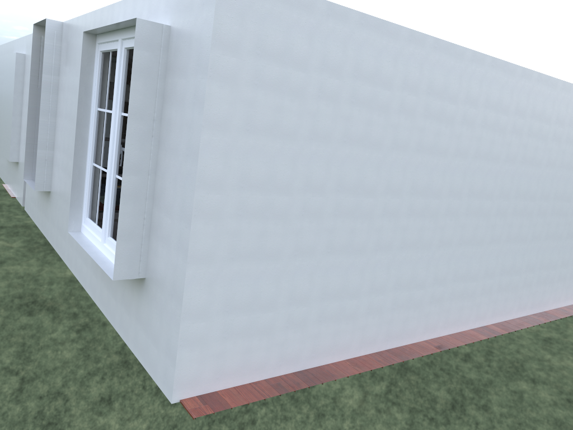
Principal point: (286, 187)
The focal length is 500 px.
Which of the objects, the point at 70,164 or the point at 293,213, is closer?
the point at 293,213

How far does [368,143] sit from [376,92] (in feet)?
1.43

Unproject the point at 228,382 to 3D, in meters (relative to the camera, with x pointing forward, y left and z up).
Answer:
(3.80, 0.44, -1.50)

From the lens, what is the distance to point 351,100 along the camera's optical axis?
4.01 m

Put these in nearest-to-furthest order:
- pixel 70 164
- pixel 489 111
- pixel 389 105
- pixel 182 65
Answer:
pixel 182 65
pixel 389 105
pixel 489 111
pixel 70 164

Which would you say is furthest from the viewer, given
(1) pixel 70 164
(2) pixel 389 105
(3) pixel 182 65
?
(1) pixel 70 164

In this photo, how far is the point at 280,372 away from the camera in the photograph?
4.10 metres

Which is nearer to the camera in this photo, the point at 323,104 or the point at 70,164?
the point at 323,104

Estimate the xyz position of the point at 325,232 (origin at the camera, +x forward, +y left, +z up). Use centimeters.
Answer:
(411, -32, -38)

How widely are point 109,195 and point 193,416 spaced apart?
2.04 m

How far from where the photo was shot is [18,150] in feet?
30.3

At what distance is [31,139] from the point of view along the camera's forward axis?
24.8 ft

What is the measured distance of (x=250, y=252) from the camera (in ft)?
12.1

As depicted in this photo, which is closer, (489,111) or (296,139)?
(296,139)

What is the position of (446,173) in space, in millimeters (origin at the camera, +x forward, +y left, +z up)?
(4921, -1587, 139)

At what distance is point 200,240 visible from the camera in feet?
11.2

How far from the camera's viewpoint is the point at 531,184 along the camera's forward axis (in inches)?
234

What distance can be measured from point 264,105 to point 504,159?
10.6 feet

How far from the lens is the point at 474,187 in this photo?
5.25 m

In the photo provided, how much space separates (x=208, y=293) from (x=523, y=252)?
434 cm

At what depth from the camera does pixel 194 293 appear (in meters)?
3.48

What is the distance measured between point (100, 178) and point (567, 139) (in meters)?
5.56

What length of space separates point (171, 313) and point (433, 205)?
2.73m
